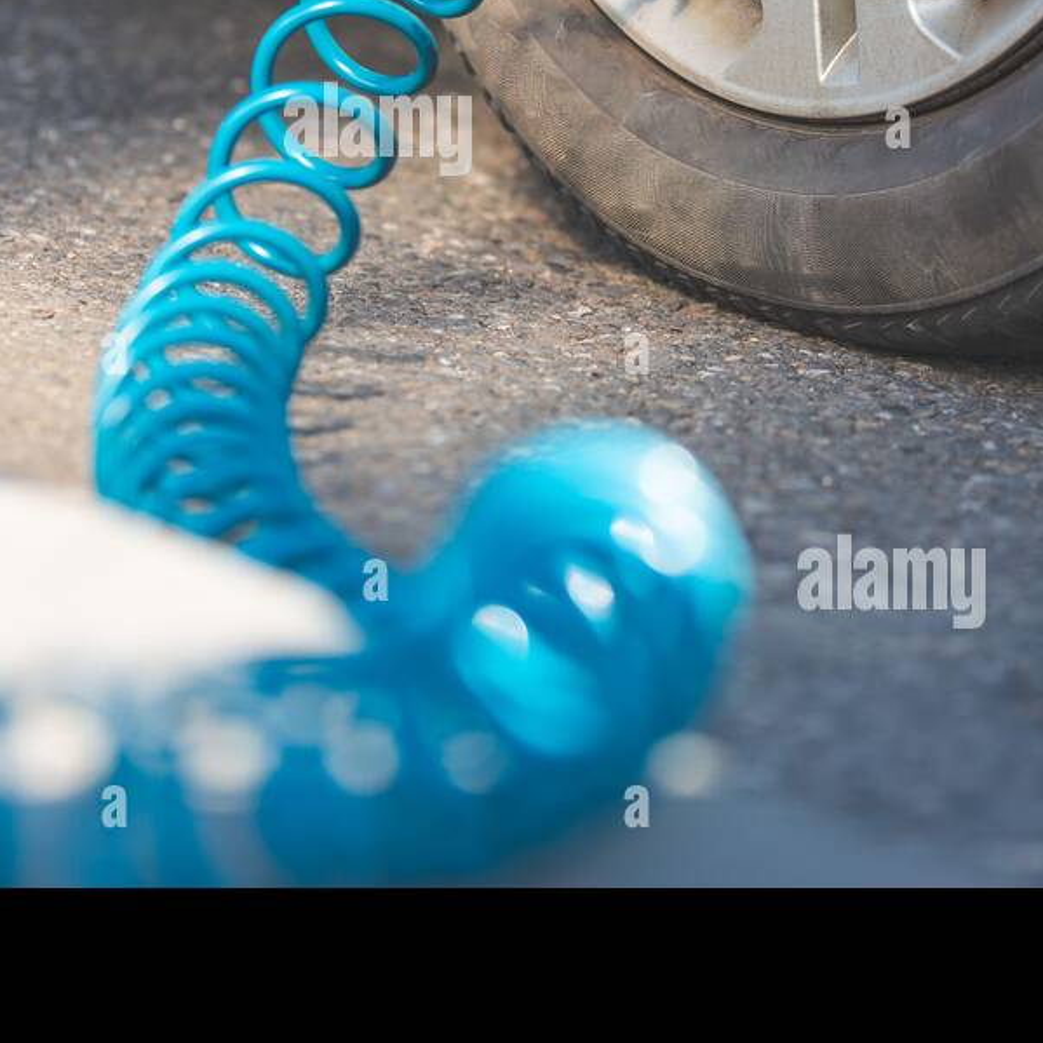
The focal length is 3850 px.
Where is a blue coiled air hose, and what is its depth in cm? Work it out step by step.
Position in the image: (538, 531)
Opposite edges: (267, 33), (566, 803)
Size in the image = sqrt((566 - 267)**2 + (803 - 33)**2) = 826 px
Actual size ~ 30.0 cm
Distance from the camera = focal length * actual size / size in the image = 3850 * 30.0 / 826 = 139.8 cm
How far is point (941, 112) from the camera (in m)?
1.646
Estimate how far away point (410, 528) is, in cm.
150.8
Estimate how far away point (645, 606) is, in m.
1.366
